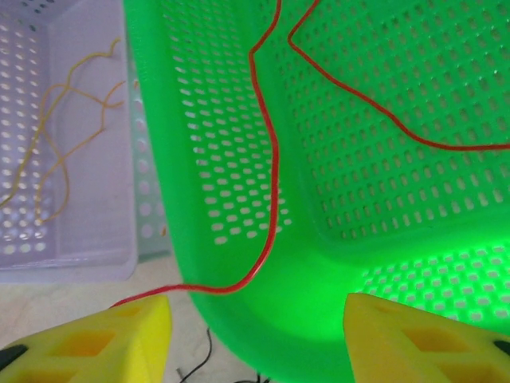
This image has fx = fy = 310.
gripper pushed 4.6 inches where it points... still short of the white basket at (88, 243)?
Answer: yep
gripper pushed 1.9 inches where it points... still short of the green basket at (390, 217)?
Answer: yep
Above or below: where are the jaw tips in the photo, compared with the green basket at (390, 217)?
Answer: below
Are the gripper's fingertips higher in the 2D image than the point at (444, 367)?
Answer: yep
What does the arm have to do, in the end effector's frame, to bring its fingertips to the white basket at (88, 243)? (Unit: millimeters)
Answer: left: 189; down: 137; forward: 225
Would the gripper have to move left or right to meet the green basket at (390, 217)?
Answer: right
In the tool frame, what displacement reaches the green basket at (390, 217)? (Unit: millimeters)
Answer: right: 83; down: 25; forward: 97
